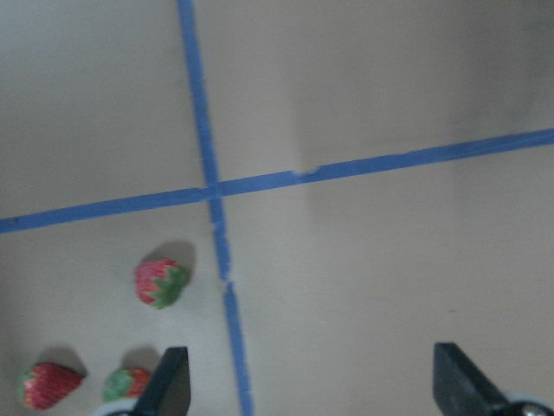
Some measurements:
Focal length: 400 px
<question>displacement to the small red strawberry @ [47, 381], fingertip origin, gripper axes
Use cm.</question>
<answer>left 16.9 cm / down 6.9 cm / forward 10.0 cm</answer>
